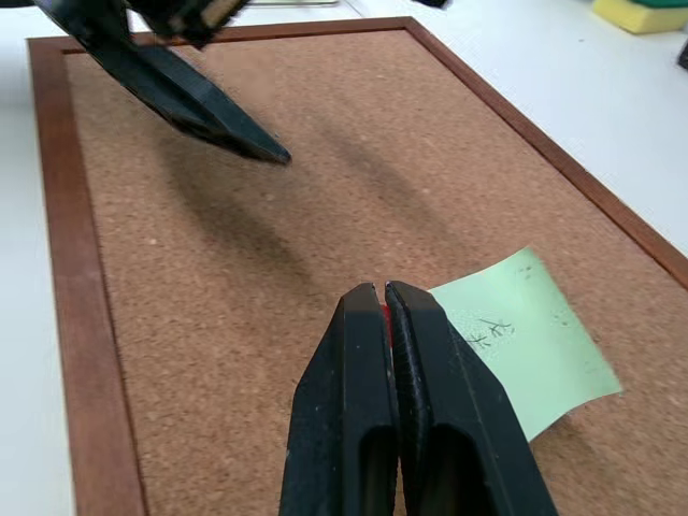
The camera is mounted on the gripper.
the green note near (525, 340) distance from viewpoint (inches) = 6
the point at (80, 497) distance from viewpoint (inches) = 5
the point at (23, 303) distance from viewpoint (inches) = 6
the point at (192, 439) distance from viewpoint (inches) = 5
